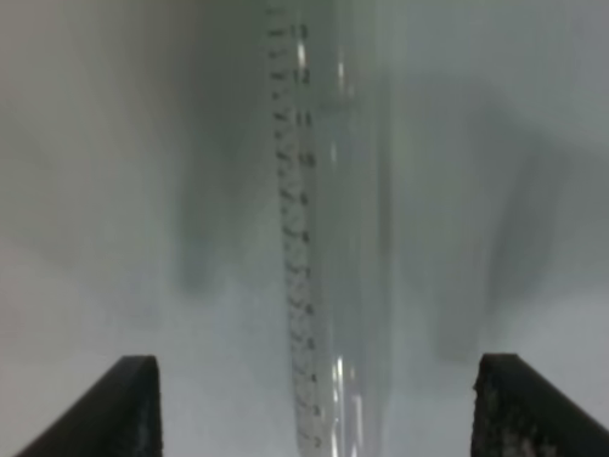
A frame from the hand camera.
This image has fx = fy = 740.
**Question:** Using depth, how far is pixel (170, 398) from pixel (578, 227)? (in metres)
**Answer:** 0.081 m

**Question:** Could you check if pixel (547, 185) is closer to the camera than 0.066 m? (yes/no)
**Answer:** No

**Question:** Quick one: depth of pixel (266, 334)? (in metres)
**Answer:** 0.138 m

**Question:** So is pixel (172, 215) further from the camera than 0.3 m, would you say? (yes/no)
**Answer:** No

